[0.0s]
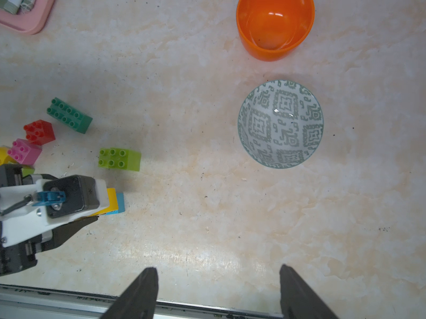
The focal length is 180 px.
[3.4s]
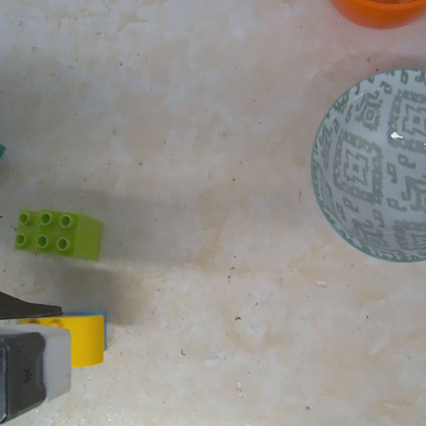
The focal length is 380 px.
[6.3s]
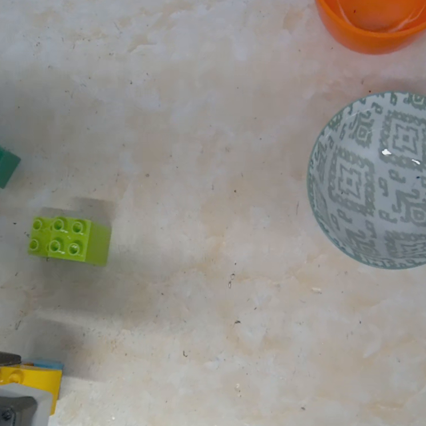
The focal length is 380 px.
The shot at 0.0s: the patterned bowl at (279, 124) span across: 11.4 cm
